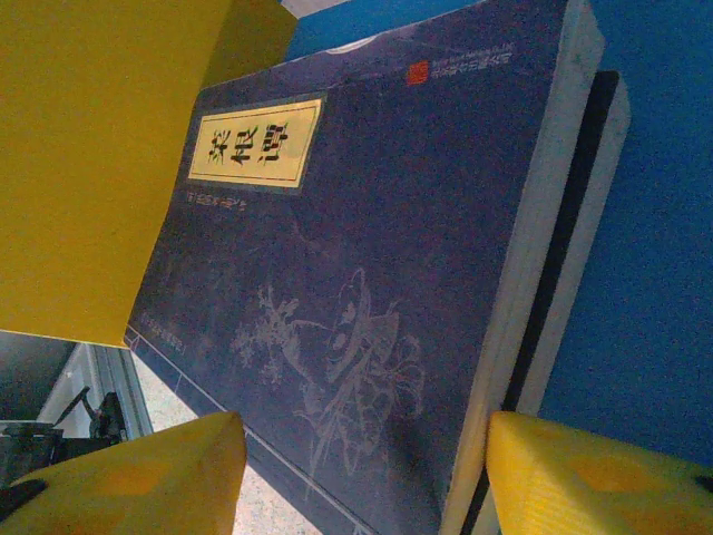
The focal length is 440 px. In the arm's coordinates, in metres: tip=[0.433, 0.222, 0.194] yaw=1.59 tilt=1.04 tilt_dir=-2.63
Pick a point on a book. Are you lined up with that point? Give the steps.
Book: pixel (338, 290)
Spot straight below the gripper: (377, 434)
Offset right in the picture ≈ -0.009 m
Offset up in the picture ≈ 0.035 m
Picture right, in the arm's axes = (cos(yaw), sin(yaw)) = (cos(1.59), sin(1.59)) = (-0.019, 1.000)
Picture up, in the arm's axes = (-sin(yaw), cos(yaw)) = (-1.000, -0.019)
Move = offset right × picture right + offset up × picture up = -0.009 × (-0.019, 1.000) + 0.035 × (-1.000, -0.019) = (-0.035, -0.010) m
Goal = tip + move = (0.433, 0.222) + (-0.035, -0.010) = (0.398, 0.212) m
Distance to move = √((-0.035)² + (-0.010)²) = 0.036 m
Lined up (within 0.02 m)? 0.036 ≥ 0.02, so no
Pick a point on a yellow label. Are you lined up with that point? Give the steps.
Yellow label: pixel (259, 145)
Spot straight below the gripper: (377, 434)
Offset right in the picture ≈ -0.044 m
Offset up in the picture ≈ 0.098 m
Picture right, in the arm's axes = (cos(yaw), sin(yaw)) = (cos(1.59), sin(1.59)) = (-0.019, 1.000)
Picture up, in the arm's axes = (-sin(yaw), cos(yaw)) = (-1.000, -0.019)
Move = offset right × picture right + offset up × picture up = -0.044 × (-0.019, 1.000) + 0.098 × (-1.000, -0.019) = (-0.097, -0.046) m
Goal = tip + move = (0.433, 0.222) + (-0.097, -0.046) = (0.336, 0.176) m
Distance to move = √((-0.097)² + (-0.046)²) = 0.107 m
Lined up (within 0.02 m)? 0.107 ≥ 0.02, so no
